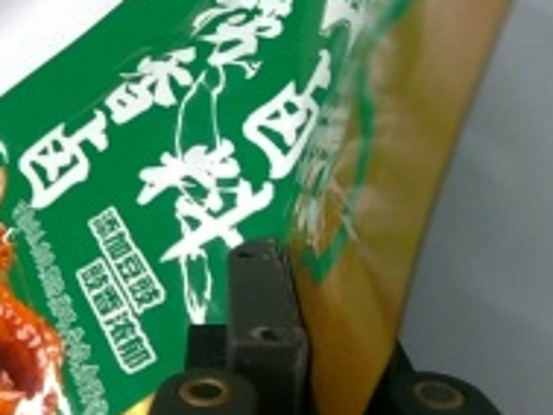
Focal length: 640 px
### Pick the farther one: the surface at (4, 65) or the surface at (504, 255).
The surface at (4, 65) is more distant.

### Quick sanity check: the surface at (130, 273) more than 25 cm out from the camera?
no

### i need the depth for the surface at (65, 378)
Looks like 12 cm.

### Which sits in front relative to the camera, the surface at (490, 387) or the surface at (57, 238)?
It's the surface at (490, 387).

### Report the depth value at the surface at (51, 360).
Estimated at 12 cm.

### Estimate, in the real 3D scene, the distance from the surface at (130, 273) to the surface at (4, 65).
Around 11 cm.

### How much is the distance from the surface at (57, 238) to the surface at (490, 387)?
approx 9 cm

